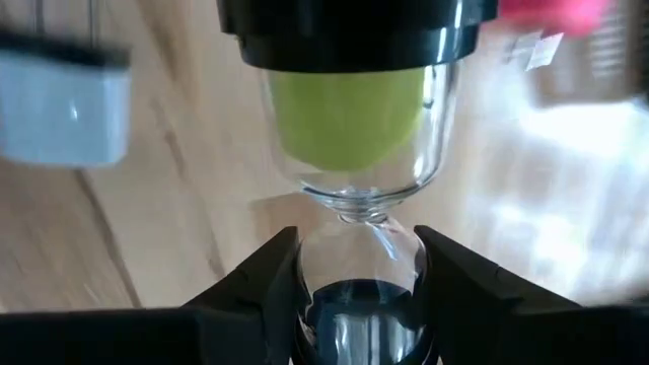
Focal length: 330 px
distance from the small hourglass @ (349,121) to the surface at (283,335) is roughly 5.4 centimetres
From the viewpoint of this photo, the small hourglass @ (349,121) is 6.3 centimetres away.
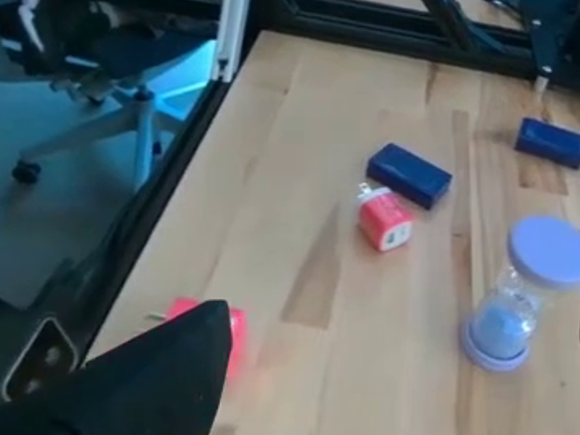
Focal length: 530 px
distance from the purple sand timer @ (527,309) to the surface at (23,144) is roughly 173.4 centimetres
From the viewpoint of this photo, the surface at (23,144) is 171.4 centimetres away.
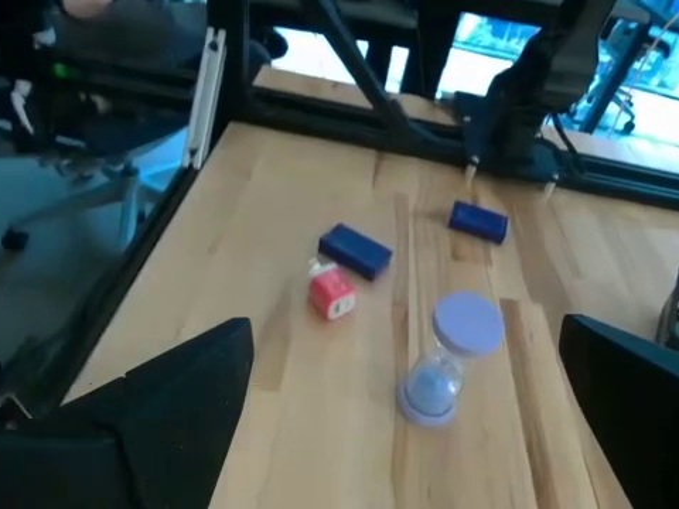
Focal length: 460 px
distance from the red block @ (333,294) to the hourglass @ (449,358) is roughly 11.9 centimetres
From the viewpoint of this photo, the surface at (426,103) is 70.1 centimetres away.
